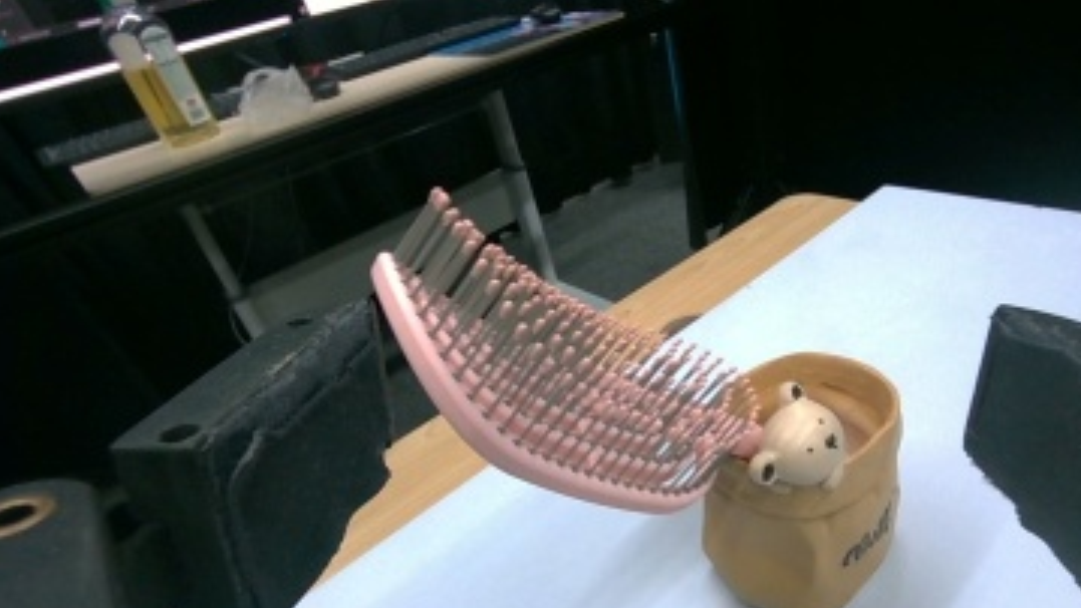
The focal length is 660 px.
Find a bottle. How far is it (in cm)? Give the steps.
Location: (137, 37)
Opposite edges: (128, 81), (179, 55)
Apparent span = √((179 − 128)² + (81 − 55)²) = 57 px
Actual span ≈ 8.5 cm
Depth = focal length × actual span ÷ apparent span = 660 × 8.5 ÷ 57 = 98.4 cm
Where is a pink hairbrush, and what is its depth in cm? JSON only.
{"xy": [603, 410], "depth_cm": 17.2}
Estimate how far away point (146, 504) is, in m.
0.064
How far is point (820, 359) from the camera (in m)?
0.274
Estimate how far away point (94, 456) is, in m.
1.322
